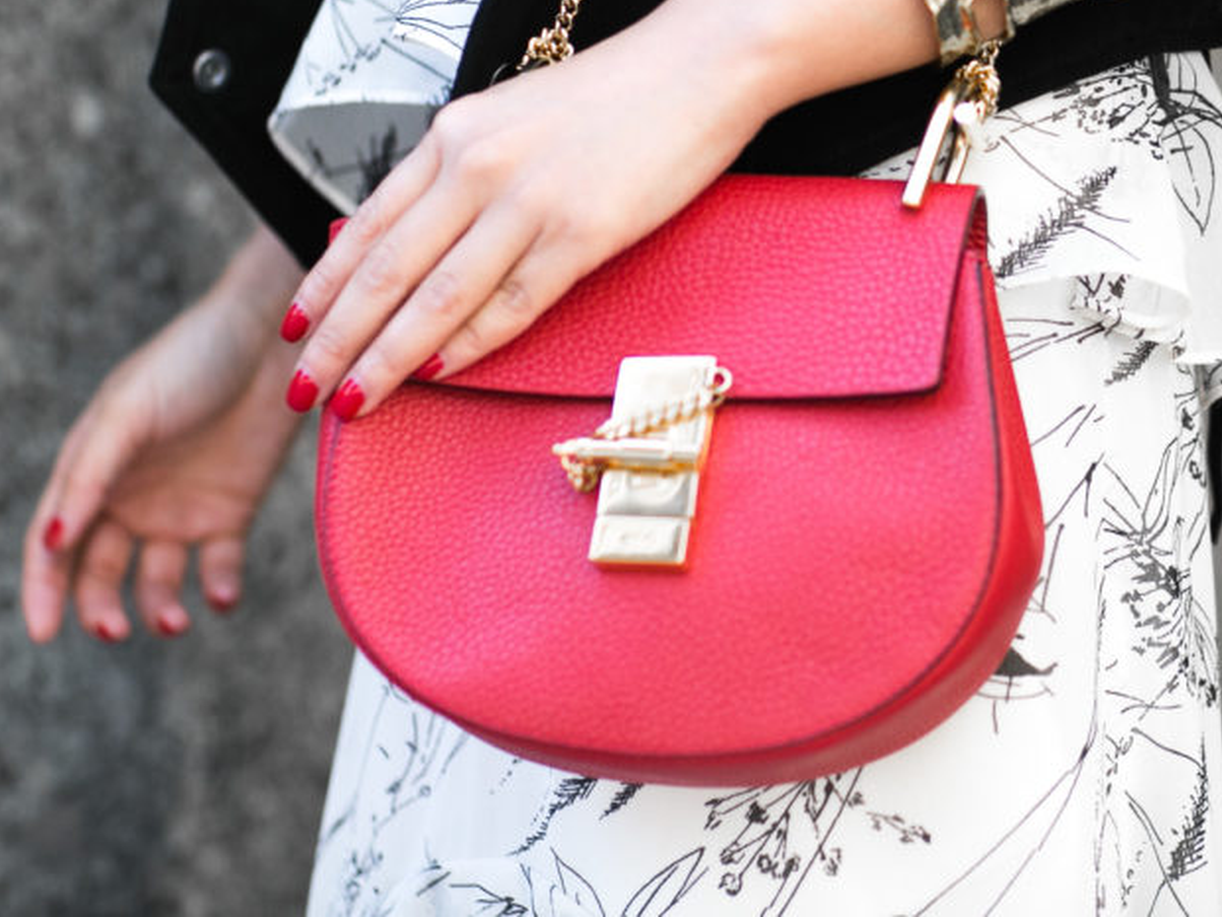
What is the direct line distance between the gold clasp hardware at (647,460) and the red handbag at (783,505)?
43 mm.

What is the direct line distance between the spot at pixel (515,393) and the spot at pixel (637,590)?
80 mm.

What is the direct line distance between the spot at pixel (576,421) and the spot at pixel (680,81)?
111 mm.

Distance of the spot at pixel (637,590) from the lens?
905 mm.

Looking at this photo, what's the depth of the gold clasp hardware at (647,460)?
902 mm.

how far away is the spot at pixel (576,421) from the camera in this shot
933 mm.

